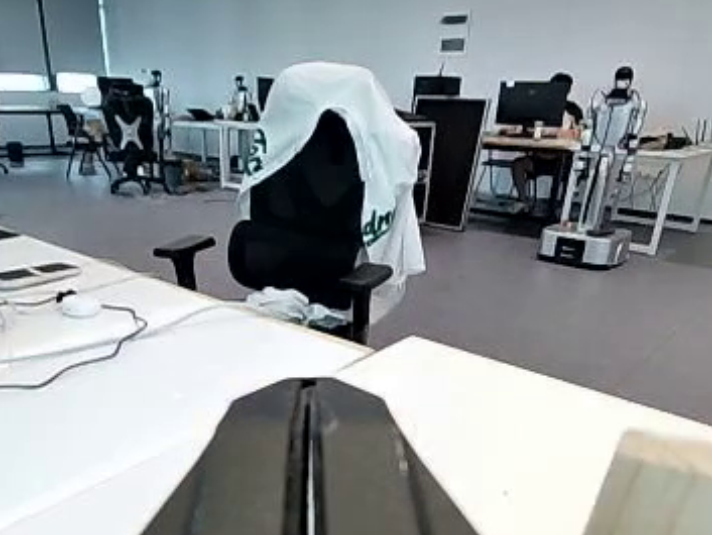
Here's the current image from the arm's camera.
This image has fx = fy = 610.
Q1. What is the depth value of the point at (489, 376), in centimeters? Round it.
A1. 70 centimeters

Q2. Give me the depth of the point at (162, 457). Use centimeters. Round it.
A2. 49 centimeters

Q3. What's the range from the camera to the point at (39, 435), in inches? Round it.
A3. 20 inches

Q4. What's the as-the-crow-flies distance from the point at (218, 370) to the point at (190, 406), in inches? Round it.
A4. 4 inches

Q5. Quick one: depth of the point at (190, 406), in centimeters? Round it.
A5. 58 centimeters

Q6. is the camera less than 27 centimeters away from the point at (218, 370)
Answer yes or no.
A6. no

